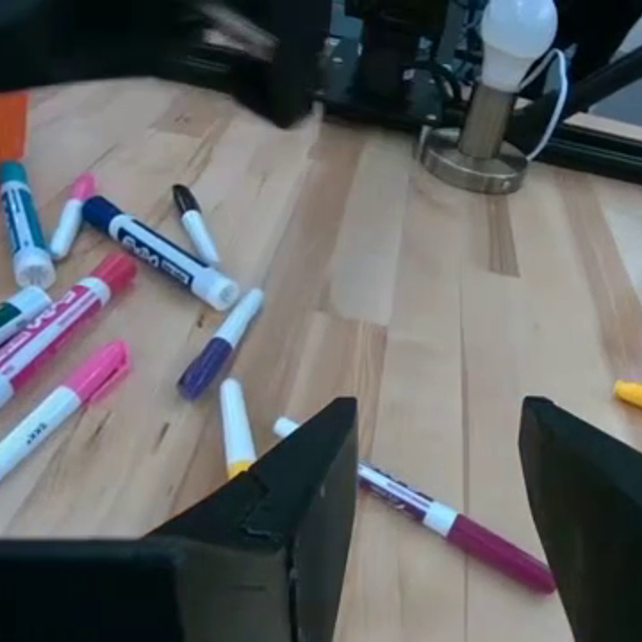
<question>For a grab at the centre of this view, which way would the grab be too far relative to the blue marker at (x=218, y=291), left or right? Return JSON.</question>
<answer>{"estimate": "right"}</answer>
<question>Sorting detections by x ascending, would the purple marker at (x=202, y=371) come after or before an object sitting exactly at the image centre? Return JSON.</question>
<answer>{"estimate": "before"}</answer>
